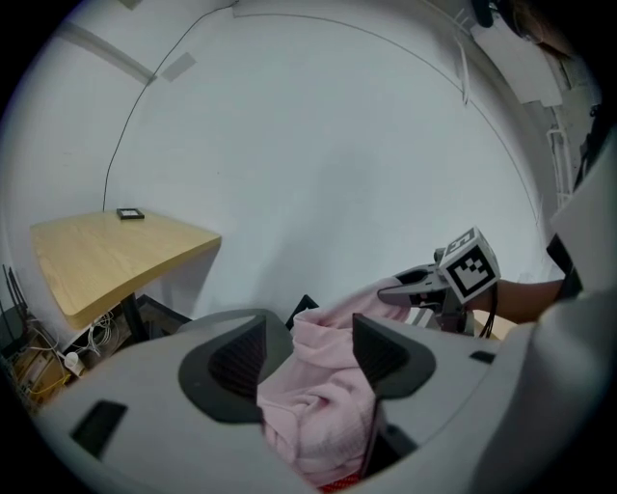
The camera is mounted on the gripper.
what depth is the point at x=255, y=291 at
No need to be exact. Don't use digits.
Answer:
seventy-four centimetres
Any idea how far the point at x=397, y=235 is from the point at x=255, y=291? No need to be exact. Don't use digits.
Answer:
eighty centimetres
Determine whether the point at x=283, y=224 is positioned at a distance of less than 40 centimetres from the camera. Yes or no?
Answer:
no
